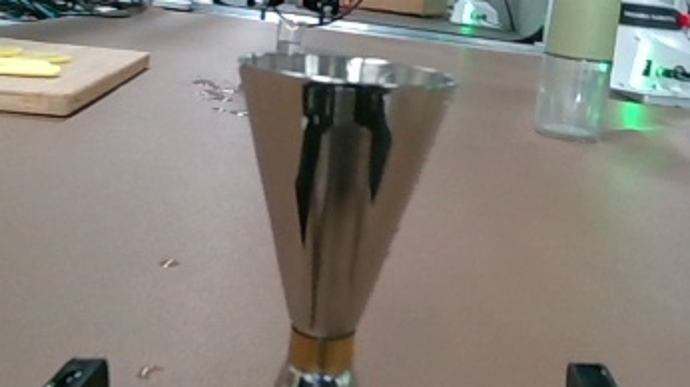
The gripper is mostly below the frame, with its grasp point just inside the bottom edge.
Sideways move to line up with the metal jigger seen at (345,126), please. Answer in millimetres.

Right: 2 mm

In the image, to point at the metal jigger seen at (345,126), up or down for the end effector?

Up

